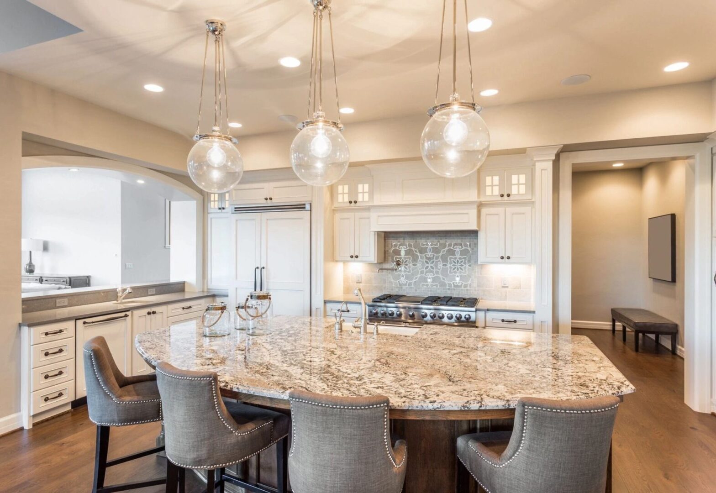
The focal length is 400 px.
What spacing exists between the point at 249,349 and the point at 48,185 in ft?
32.7

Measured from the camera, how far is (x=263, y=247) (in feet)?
16.7

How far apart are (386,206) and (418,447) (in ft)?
10.2

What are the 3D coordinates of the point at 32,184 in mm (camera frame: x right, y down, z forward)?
(-7718, -1477, 9430)

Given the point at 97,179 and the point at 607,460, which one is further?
the point at 97,179

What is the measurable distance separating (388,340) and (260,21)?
7.06 ft

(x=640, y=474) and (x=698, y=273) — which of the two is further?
(x=698, y=273)

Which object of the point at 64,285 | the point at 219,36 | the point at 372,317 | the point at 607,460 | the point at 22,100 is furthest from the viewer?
the point at 64,285

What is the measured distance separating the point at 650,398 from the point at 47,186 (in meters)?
11.9

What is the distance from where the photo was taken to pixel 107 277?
8781mm

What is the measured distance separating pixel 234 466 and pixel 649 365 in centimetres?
515

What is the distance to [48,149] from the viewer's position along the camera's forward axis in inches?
147

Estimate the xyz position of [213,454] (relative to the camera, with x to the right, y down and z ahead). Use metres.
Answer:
(-0.60, 0.86, 1.65)

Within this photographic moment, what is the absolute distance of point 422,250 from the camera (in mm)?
4992

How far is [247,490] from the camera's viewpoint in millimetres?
2178

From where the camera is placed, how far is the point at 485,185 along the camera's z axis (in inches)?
170

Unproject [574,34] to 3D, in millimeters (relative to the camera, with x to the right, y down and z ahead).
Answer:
(1422, -1392, 2617)

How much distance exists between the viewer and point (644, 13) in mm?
2377

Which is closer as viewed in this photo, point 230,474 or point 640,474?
point 230,474

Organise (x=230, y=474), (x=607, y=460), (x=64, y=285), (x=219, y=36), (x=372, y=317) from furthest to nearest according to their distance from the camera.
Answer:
(x=64, y=285) > (x=372, y=317) > (x=219, y=36) > (x=230, y=474) > (x=607, y=460)

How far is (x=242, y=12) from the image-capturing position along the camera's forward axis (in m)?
2.38

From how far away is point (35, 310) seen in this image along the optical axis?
3830 millimetres

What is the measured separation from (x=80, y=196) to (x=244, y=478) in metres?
9.29
